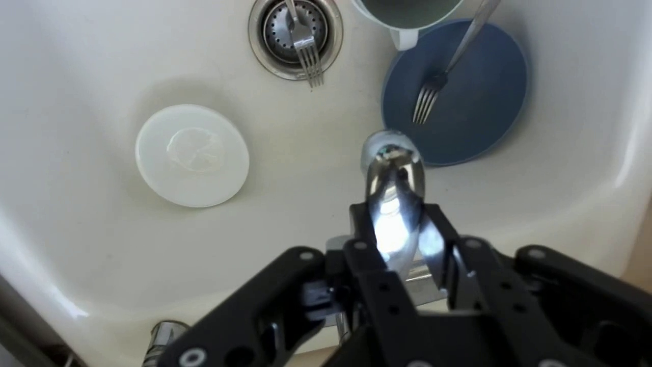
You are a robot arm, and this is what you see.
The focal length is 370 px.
Q1. How far is the blue bowl from where the picture was taken? A rough figure will do. Use a full sentence.
A1. From the lens, the blue bowl is about 18 inches away.

Q2. What's the white dish at pixel <191, 147>'s width? A rough figure will do. Use a full sentence.
A2. Side to side, the width of the white dish at pixel <191, 147> is about 5 inches.

